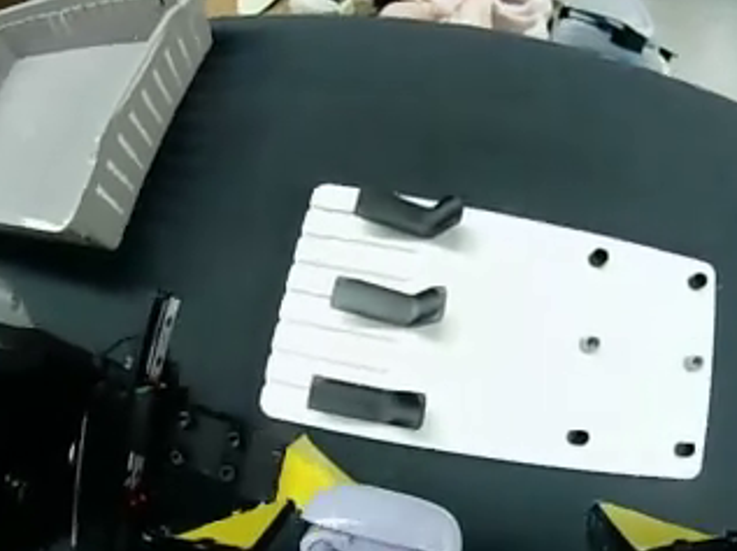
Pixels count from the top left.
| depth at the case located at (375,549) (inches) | 5 |
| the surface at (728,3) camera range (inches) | 55 |
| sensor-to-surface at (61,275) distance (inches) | 14 |
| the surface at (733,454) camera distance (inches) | 10 |
